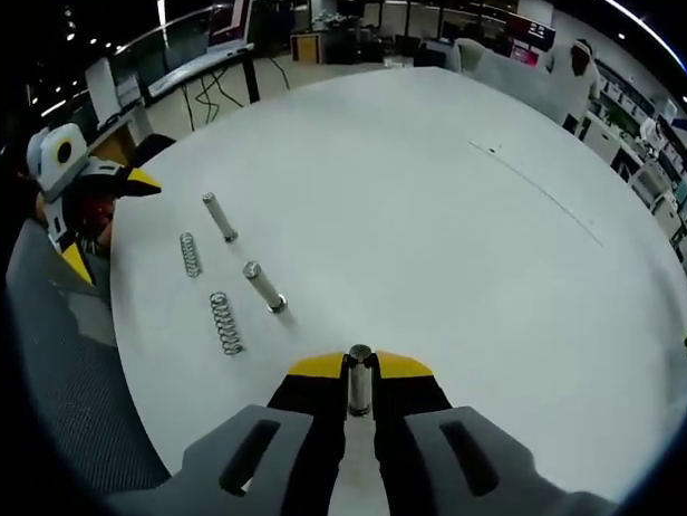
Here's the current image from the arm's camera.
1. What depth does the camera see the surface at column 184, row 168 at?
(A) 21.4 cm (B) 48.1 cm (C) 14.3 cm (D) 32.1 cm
D
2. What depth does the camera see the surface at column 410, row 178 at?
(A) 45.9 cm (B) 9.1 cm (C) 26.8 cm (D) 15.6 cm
C
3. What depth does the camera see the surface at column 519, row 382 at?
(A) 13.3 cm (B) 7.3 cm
A
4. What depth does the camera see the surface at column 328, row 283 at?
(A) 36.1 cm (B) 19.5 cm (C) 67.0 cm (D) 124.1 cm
B
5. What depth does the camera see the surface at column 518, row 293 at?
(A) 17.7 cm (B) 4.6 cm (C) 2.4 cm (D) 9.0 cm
A
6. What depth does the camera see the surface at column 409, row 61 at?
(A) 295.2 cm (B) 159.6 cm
A
